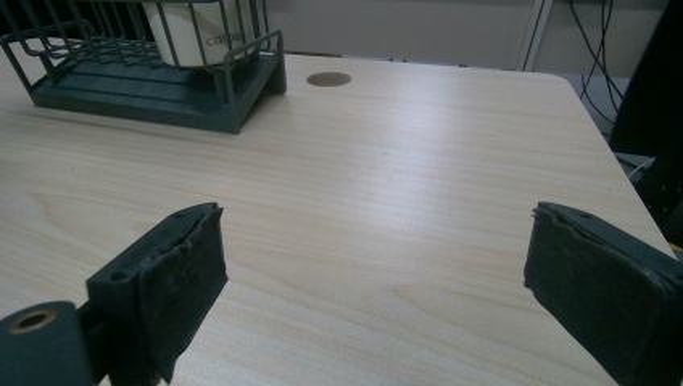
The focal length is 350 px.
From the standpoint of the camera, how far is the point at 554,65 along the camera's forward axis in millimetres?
1321

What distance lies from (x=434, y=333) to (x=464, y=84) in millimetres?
303

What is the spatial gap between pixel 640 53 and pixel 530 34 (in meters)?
0.360

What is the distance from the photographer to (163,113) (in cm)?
29.6

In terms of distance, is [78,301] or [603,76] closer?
[78,301]

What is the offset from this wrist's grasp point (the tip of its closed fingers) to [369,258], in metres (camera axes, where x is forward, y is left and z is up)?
(0.062, -0.005, -0.026)

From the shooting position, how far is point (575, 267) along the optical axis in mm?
78

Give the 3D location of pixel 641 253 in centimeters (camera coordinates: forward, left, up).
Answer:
(6.8, -5.9, -1.2)

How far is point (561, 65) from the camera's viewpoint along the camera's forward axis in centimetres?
131.1

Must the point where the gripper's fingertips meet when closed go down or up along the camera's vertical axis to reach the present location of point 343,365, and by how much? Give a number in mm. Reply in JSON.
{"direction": "down", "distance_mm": 58}

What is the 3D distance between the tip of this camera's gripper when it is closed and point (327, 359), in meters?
0.062

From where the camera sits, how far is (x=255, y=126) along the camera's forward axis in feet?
0.972

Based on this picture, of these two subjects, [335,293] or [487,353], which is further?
[335,293]

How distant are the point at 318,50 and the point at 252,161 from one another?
1.547 meters

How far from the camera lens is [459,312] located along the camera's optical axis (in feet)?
0.486

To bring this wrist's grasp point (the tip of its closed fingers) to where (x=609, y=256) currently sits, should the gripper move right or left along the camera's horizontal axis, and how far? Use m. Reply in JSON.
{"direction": "right", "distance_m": 0.045}

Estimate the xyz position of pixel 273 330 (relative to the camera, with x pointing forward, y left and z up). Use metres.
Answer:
(0.143, 0.028, -0.056)

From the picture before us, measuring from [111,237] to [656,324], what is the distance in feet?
0.720

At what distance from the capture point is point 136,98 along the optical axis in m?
0.309

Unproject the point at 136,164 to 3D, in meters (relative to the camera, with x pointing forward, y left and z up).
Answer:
(0.248, 0.145, 0.020)

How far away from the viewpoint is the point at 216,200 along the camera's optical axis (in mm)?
213

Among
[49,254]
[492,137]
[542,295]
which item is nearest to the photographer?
[542,295]

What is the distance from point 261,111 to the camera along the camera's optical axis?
0.321 meters

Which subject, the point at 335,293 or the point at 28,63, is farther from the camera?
the point at 28,63

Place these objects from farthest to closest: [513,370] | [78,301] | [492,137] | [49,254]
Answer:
1. [492,137]
2. [49,254]
3. [78,301]
4. [513,370]

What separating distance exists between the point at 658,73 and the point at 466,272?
1313mm

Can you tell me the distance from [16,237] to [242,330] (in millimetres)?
147
